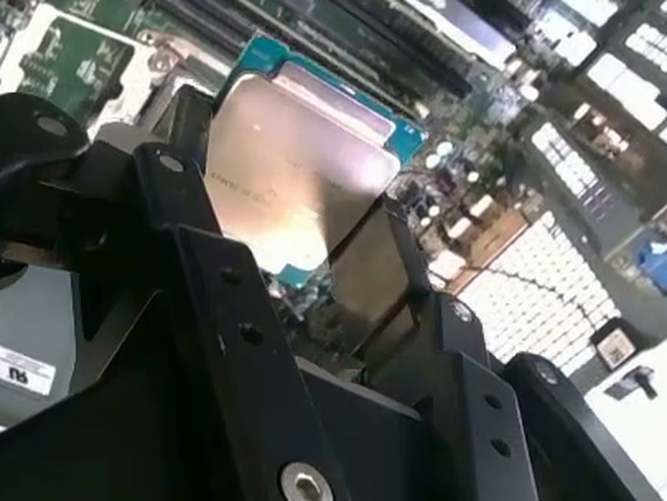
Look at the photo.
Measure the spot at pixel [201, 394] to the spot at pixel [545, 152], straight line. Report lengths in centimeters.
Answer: Estimated: 29.4 cm.
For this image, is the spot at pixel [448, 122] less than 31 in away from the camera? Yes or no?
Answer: Yes
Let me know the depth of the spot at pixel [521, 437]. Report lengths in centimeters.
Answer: Looks like 9.2 cm.
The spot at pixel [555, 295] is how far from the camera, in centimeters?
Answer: Depth: 31.2 cm.
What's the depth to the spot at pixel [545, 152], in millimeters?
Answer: Its depth is about 332 mm.
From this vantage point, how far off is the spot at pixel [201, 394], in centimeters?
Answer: 7.2 cm.
